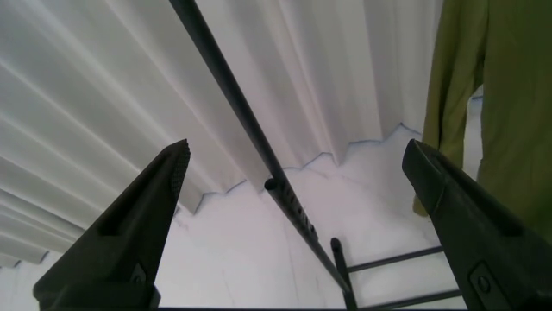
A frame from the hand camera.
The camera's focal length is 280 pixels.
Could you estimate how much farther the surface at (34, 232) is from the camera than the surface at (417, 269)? 43.8 cm.
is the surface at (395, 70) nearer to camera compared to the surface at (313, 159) Yes.
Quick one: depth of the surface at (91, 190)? 125.1 cm.
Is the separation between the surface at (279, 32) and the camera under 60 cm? No.
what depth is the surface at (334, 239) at 109.3 cm.
